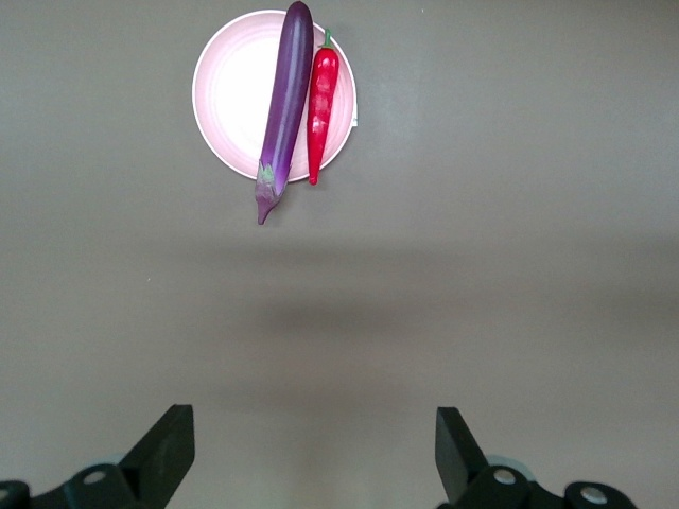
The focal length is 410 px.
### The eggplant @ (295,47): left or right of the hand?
left

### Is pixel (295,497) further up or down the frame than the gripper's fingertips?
Down.

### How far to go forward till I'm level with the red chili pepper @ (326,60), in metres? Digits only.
0.336

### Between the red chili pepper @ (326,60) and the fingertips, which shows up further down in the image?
The fingertips.

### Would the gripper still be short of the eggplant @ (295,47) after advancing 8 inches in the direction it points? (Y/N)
Y.

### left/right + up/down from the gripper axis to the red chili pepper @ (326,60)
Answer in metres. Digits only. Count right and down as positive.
[-0.010, -0.264]

